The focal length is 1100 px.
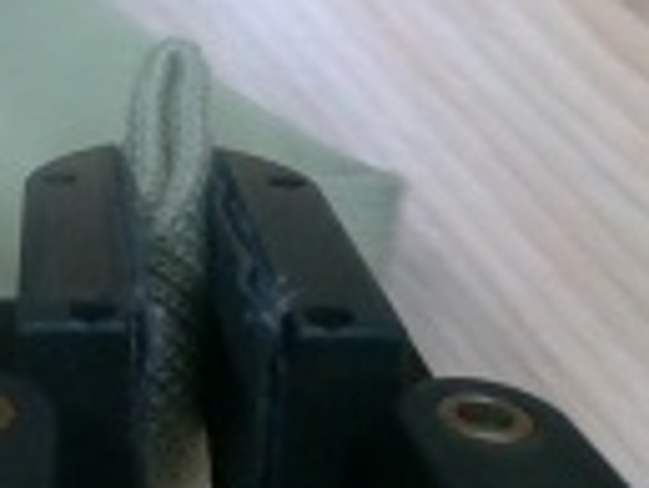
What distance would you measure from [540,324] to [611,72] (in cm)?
4.7

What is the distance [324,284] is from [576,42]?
132mm

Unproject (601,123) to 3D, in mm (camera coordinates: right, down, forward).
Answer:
(45, -21, 201)

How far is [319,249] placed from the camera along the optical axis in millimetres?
91

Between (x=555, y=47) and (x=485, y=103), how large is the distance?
1.7 centimetres

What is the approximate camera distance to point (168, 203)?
0.375 feet

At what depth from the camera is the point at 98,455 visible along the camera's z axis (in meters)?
0.078

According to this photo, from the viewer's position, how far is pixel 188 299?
0.108m

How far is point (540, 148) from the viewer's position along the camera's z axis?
0.649 ft

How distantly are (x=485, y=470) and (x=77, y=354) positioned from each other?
0.028 metres

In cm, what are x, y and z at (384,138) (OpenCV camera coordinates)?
(0.9, -1.8, 19.2)

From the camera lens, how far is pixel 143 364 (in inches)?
3.46

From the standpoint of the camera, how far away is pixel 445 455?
72 mm

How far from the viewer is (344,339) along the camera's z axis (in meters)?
0.079

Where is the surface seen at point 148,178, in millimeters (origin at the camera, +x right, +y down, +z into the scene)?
(-19, -7, 117)

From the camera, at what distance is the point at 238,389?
8.9 centimetres

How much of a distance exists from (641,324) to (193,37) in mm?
86
